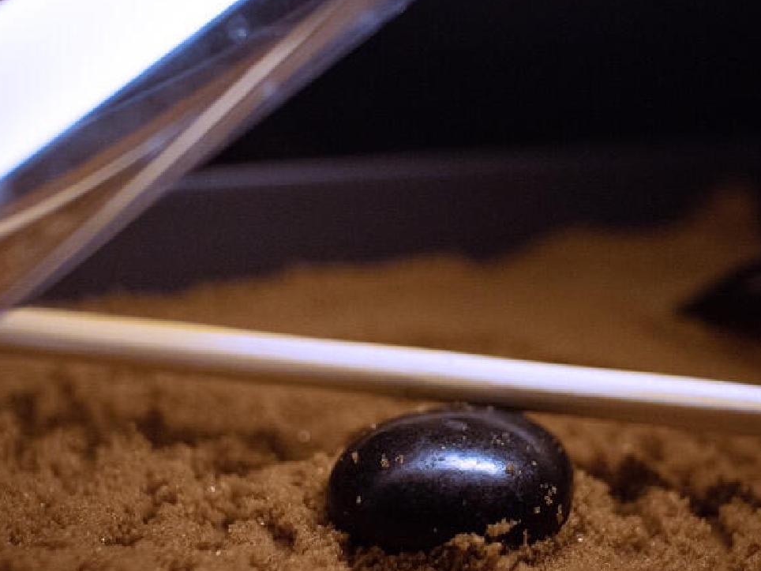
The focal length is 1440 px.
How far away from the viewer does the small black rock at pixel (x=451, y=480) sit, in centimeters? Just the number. 11.6
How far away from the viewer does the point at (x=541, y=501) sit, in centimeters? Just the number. 11.9
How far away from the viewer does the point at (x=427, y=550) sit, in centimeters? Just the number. 11.7
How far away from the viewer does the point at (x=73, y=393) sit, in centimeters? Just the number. 14.1
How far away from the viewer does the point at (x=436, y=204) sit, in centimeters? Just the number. 18.0
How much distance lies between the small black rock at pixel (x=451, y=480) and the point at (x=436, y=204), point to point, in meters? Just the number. 0.070
